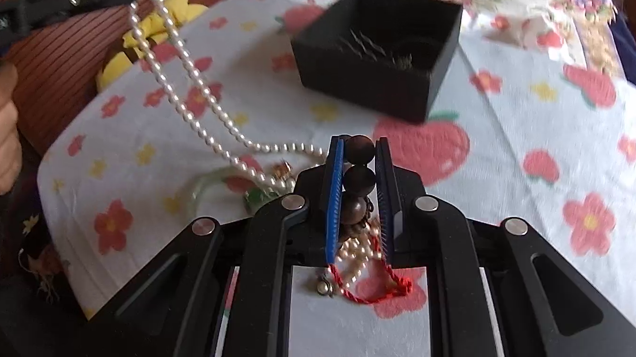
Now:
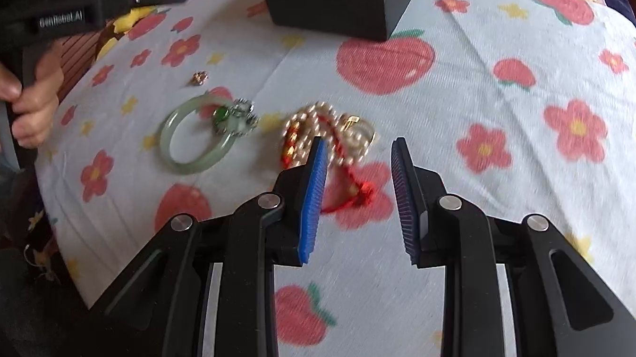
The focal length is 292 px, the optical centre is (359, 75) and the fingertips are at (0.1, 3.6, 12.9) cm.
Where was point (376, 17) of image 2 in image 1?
[417, 103]
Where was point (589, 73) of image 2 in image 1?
[607, 164]
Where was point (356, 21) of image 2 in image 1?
[394, 102]
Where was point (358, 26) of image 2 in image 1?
[396, 107]
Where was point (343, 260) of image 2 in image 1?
[379, 343]
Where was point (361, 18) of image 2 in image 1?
[400, 100]
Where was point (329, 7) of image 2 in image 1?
[367, 86]
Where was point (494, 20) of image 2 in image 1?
[526, 103]
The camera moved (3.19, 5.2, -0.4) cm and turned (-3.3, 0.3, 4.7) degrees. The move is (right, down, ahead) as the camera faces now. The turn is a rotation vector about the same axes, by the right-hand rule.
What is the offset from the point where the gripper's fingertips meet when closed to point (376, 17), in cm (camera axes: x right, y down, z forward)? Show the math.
Match in image 1: (417, 103)
Lens distortion: small
Without the rotation = (417, 103) rotated by (3.3, -0.3, -4.7) degrees = (417, 81)
Disparity in y = 81 - 17 = 64 px
Pixels from centre = 81 - 75 = 6 px
Depth = (focal length * move down - pixels from centre * move ahead) / disparity = (292 * 5.2 - 6 * (-0.4)) / 64 = (1518.4 - (-2.4)) / 64 = 1520.8 / 64 = 23.8 cm
Right of the camera = (x - centre x) * depth / focal length = (376 - 359) * 23.8 / 292 = 1.4 cm
Down from the camera = (y - centre y) * depth / focal length = (17 - 75) * 23.8 / 292 = -4.7 cm
From the fingertips = (right, down, depth) - fingertips = (1.4, -4.7, 23.8) - (0.1, 3.6, 12.9) = (1.3, -8.3, 10.9) cm
Would closing now pinch that exact spot? no
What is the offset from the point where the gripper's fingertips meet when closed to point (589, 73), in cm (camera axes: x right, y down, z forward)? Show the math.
Match in image 1: (607, 164)
Lens distortion: too large to triangulate
Depth by eye: about 19.0 cm
Right of the camera: about 19.5 cm
Down from the camera: about -0.1 cm
From the fingertips = (right, down, depth) - fingertips = (19.5, -0.1, 19.0) - (0.1, 3.6, 12.9) = (19.4, -3.7, 6.1) cm
Would closing now pinch that exact spot? no
